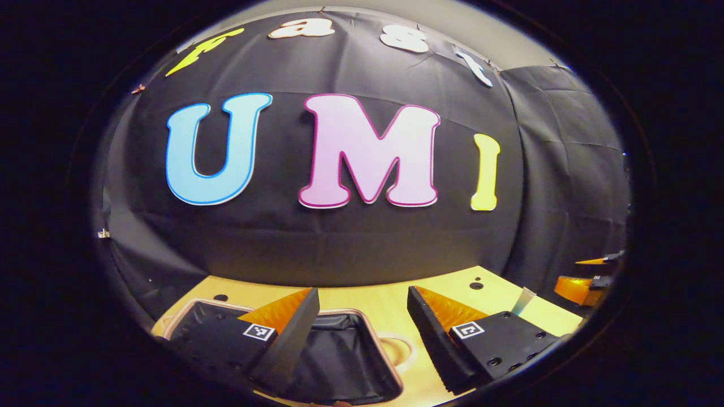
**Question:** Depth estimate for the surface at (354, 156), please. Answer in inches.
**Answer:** 15.4

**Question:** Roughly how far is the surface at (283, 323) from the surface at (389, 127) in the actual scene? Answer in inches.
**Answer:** 17.5

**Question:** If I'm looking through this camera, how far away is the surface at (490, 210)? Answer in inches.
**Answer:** 21.4

